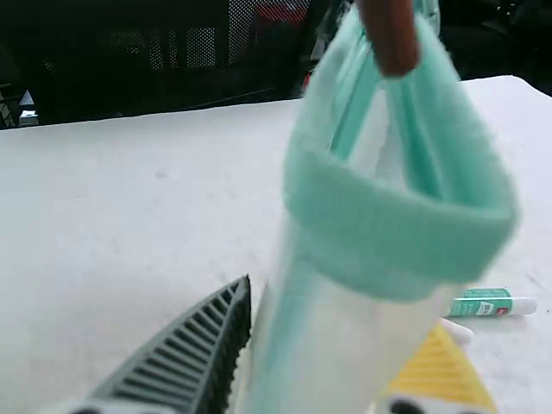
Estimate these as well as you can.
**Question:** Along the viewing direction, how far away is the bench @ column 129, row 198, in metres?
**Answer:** About 0.376 metres.

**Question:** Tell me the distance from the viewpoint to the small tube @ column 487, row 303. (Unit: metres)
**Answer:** Approximately 0.291 metres.

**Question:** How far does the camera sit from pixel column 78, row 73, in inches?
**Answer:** It's about 23.4 inches away.

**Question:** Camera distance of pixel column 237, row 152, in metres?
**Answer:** It's about 0.443 metres away.

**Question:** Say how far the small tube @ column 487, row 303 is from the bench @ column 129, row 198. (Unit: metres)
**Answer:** Estimated: 0.321 metres.

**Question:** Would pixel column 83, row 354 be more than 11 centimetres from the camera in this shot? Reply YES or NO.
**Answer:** YES

